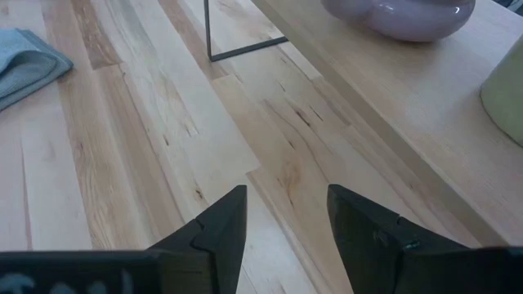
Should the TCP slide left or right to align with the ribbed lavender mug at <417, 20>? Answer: Should be right.
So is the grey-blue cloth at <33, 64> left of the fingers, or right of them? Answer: From what I can see, left.
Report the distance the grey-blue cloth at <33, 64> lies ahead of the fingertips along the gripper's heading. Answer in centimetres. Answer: 24.1 cm or so.
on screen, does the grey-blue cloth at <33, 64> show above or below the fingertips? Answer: The grey-blue cloth at <33, 64> appears above the fingertips in the picture.
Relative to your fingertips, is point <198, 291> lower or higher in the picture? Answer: In the picture, point <198, 291> appears lower than the fingertips.
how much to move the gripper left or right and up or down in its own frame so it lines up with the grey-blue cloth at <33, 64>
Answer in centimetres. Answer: The alignment correction needed for the grey-blue cloth at <33, 64> in the tool frame is 29.0 cm to the left and 3.9 cm up.
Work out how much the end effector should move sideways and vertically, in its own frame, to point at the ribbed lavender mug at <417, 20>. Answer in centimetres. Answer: It's 8.9 cm to the right and 7.3 cm up.
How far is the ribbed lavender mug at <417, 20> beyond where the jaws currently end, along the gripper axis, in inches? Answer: Still 3.6 in.
